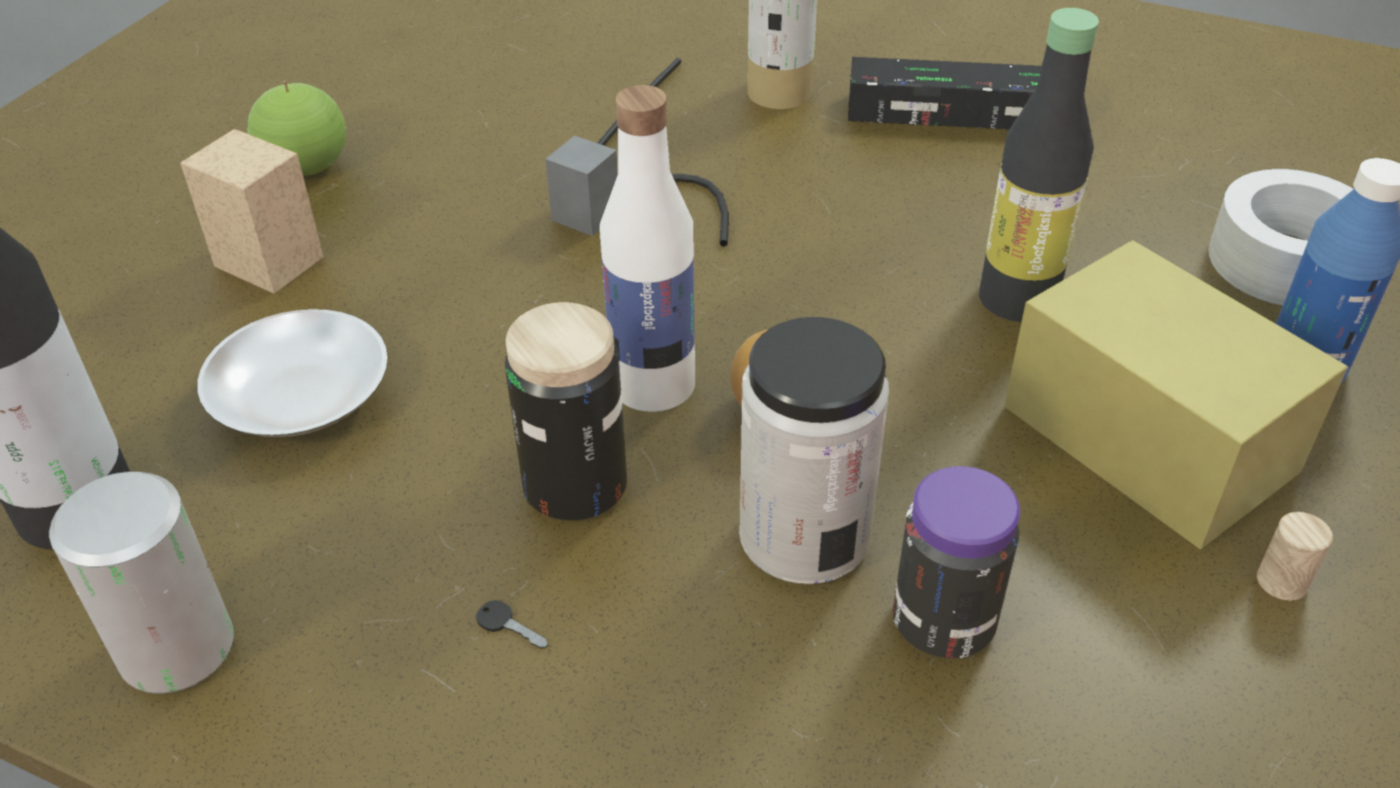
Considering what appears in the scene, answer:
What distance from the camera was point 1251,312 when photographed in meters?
0.85

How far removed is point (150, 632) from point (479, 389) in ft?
0.97

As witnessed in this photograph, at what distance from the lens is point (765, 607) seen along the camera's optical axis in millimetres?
799

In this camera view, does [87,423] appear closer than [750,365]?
No

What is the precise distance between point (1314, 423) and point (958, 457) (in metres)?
0.22

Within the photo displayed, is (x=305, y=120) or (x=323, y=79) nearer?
(x=305, y=120)

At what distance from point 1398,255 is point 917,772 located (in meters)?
0.47

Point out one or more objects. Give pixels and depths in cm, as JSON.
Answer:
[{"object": "box", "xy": [1170, 389], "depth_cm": 79.6}]

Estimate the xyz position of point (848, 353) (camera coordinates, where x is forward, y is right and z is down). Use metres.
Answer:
(0.736, 0.083, -0.023)

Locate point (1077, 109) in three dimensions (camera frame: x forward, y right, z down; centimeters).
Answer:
(88.2, 25.2, -19.0)

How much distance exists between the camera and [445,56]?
4.219 feet

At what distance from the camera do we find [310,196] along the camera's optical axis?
1116 mm

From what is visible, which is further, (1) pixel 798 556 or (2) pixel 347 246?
(2) pixel 347 246

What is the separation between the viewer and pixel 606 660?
772mm

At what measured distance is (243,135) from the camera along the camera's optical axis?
3.296ft

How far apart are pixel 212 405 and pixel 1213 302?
66.9 cm

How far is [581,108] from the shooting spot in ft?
3.98

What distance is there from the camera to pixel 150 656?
2.392 feet
